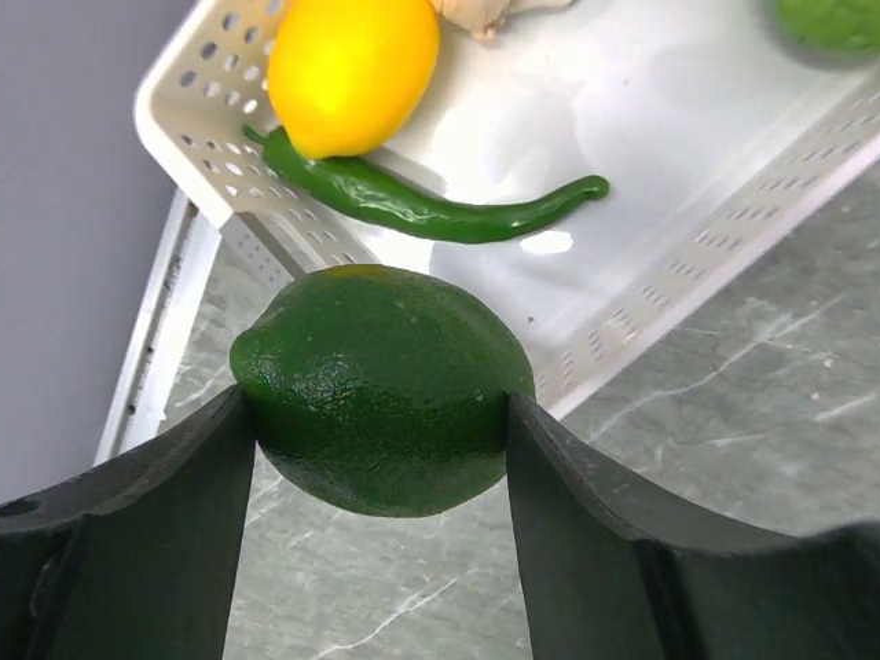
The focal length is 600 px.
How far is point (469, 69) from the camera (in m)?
0.281
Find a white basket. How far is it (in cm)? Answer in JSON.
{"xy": [202, 151], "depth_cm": 25.3}
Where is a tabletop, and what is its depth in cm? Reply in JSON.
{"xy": [792, 413], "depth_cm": 27.0}
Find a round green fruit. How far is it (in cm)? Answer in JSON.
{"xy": [381, 404], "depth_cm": 12.8}
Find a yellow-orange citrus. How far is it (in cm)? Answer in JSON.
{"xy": [352, 61], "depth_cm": 23.8}
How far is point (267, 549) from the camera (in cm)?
35.7
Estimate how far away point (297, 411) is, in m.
0.129
